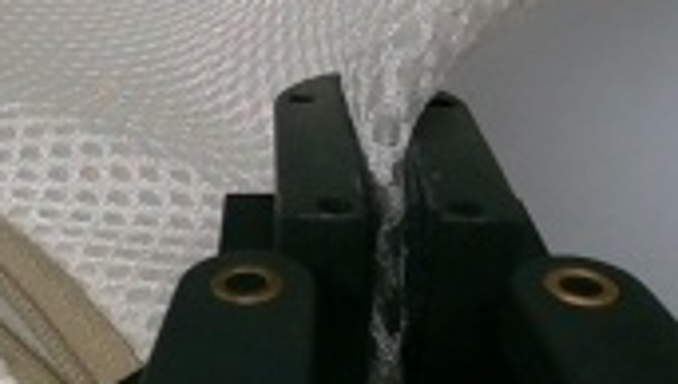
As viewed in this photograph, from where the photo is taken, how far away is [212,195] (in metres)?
0.128

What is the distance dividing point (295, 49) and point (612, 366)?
12.3 centimetres

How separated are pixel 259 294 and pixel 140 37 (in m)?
0.134

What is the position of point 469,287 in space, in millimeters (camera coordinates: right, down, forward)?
(12, 9, 81)

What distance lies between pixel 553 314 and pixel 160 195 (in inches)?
2.92

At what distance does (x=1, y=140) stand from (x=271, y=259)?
0.290ft

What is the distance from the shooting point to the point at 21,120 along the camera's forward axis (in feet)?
0.494

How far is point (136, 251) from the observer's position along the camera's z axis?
0.404ft

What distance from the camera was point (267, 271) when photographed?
0.077 metres

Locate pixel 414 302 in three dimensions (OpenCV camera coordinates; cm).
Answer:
(0.7, 1.1, 8.6)

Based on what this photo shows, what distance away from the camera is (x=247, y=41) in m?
0.188

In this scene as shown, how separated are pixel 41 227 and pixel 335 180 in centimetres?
6.3

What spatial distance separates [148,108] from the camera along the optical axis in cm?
17.1

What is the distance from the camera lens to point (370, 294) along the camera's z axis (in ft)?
0.286

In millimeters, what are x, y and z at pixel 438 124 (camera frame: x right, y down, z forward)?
(11, -8, 100)

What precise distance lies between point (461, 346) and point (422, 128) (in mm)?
28

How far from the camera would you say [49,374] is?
0.119 metres

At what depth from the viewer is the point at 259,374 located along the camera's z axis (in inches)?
2.54
